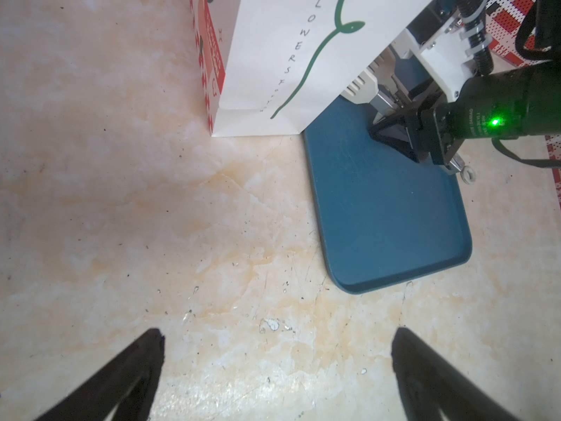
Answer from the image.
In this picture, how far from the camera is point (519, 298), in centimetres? 41.8 cm.
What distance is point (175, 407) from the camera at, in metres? 0.200 m.
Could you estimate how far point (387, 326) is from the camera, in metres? 0.299 m.
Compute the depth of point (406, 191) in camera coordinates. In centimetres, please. 34.7 cm.
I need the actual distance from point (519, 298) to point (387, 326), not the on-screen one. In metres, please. 0.306 m.
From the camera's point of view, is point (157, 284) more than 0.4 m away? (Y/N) N.
